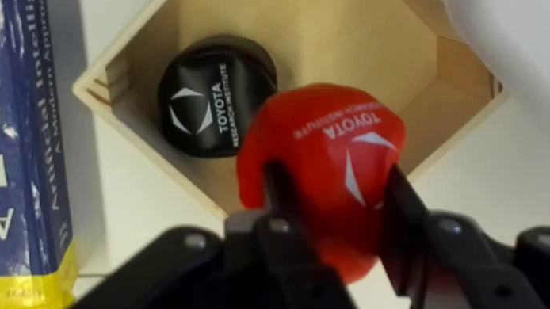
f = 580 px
- real distance the black ball at column 211, row 103 to the point at column 530, row 146: 0.18m
- the black ball at column 211, row 103/the point at column 258, row 234 closer to camera: The point at column 258, row 234
- distance from camera to the point at column 494, row 79: 0.25m
- the red ball at column 333, row 142–the point at column 72, row 204 distance: 0.19m
- the point at column 498, row 38 z distance from camera: 0.17m
- more distant of the point at column 232, row 22 / the red ball at column 333, row 142: The point at column 232, row 22
- distance from camera to the point at column 72, row 204: 0.30m
- line length the point at column 258, row 234 to the point at column 232, row 22: 0.18m
